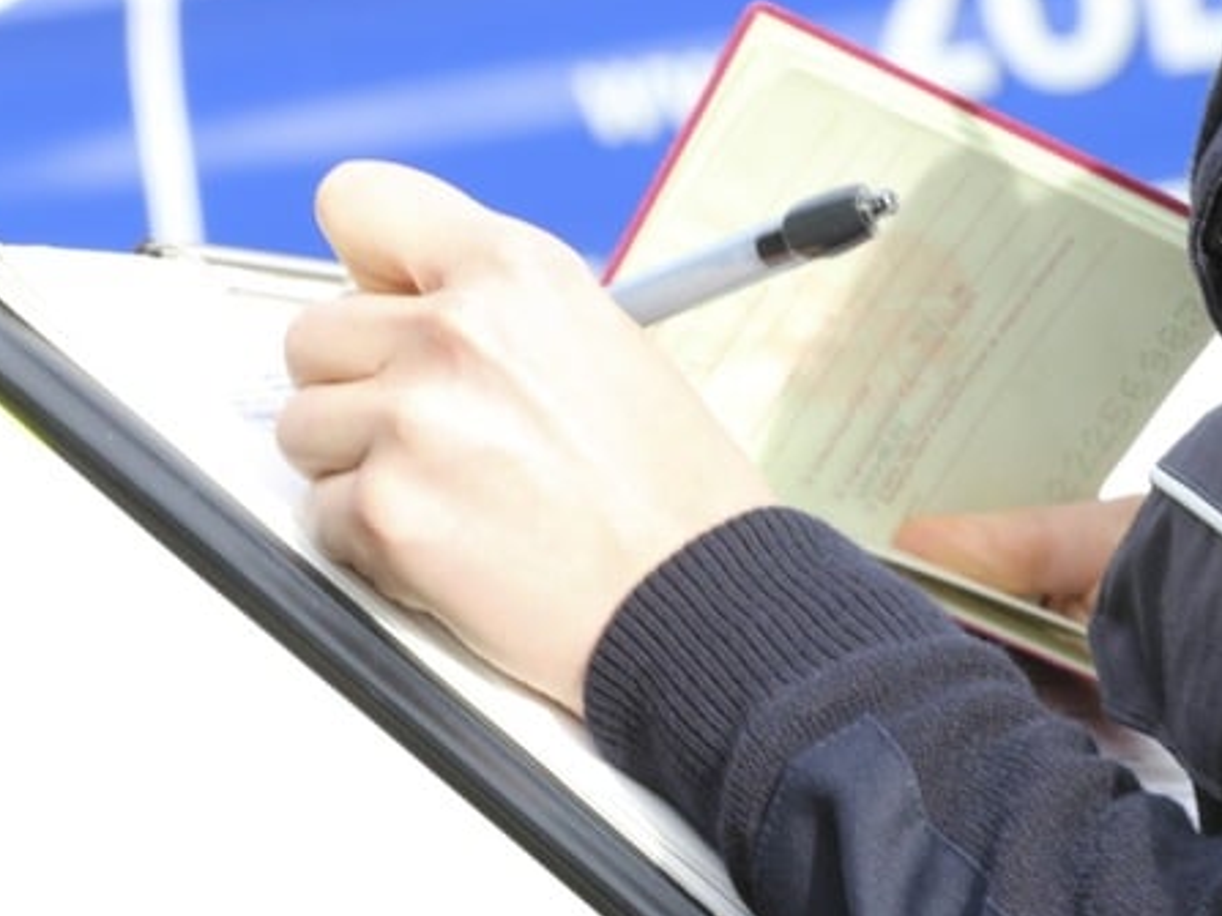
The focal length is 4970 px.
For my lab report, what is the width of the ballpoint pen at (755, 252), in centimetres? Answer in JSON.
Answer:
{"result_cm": 1.1}
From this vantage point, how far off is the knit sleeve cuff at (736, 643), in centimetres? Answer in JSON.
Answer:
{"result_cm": 106.2}
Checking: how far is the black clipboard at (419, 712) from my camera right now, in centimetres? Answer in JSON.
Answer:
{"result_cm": 105.0}
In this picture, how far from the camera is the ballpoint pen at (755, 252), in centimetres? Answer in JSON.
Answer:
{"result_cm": 118.1}
